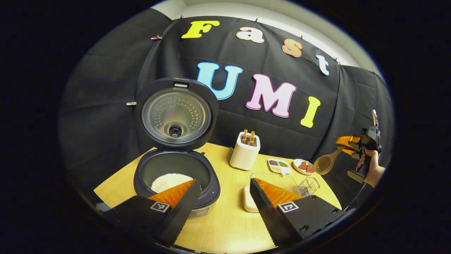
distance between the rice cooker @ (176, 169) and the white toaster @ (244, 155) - 317 mm
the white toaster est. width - 119 mm
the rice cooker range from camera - 347 mm
